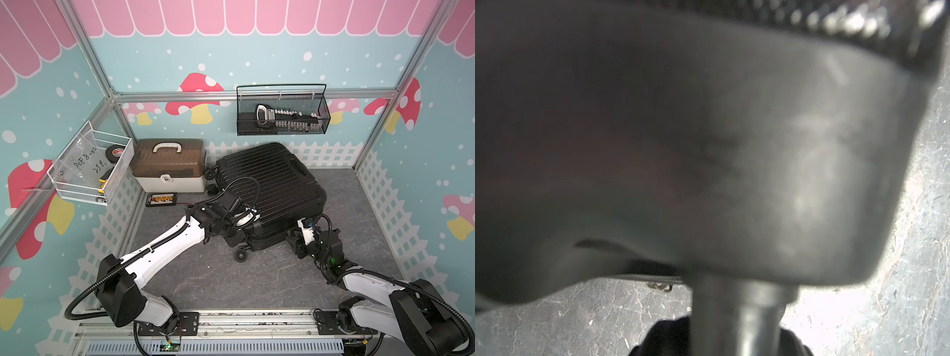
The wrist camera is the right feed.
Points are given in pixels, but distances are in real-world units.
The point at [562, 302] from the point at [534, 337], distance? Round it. Roughly 4 centimeters.
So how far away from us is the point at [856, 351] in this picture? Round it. 24 centimeters, roughly.
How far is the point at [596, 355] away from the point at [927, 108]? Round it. Close to 35 centimeters.
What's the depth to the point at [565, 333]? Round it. Close to 25 centimeters.
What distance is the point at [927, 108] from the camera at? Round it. I'd estimate 26 centimeters.
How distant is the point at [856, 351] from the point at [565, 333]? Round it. I get 25 centimeters.
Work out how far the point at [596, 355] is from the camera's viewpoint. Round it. It's about 25 centimeters away.
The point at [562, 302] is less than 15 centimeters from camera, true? No.
